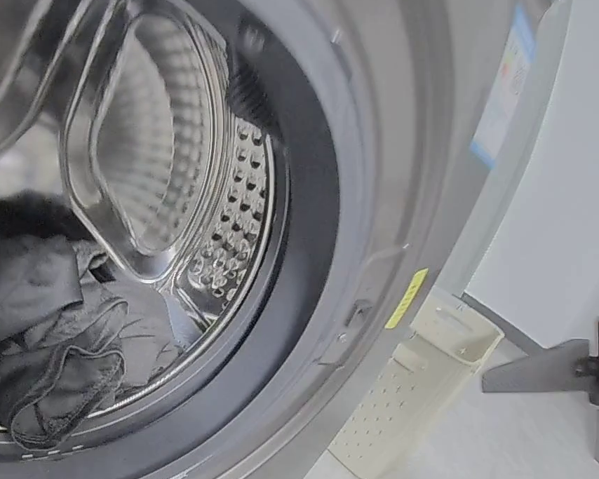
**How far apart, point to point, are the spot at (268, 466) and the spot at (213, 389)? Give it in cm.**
12 cm

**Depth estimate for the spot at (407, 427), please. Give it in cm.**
65 cm

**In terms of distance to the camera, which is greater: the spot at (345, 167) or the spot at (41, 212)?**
The spot at (41, 212)

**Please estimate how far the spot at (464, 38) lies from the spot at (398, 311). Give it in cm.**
20 cm

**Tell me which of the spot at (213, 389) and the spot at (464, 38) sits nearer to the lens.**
The spot at (464, 38)

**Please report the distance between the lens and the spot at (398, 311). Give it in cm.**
31 cm

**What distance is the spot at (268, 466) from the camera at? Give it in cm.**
31 cm

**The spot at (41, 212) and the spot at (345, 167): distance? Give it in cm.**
32 cm

